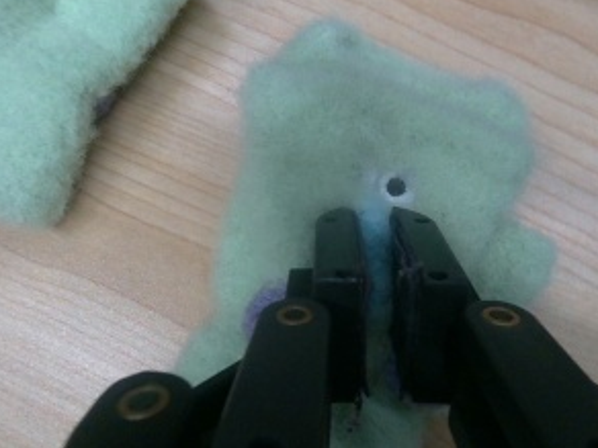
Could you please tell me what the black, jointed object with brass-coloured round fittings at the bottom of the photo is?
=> A robotic gripper
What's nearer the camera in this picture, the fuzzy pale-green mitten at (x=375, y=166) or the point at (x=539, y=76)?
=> The fuzzy pale-green mitten at (x=375, y=166)
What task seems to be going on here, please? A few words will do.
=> Grasping a fuzzy green mitten-like item
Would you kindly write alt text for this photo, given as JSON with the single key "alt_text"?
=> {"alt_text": "Black gripper jaws over a fuzzy pale-green mitten-like item with a small eye, on a light wood-grain surface, with a similar green item at the upper left."}
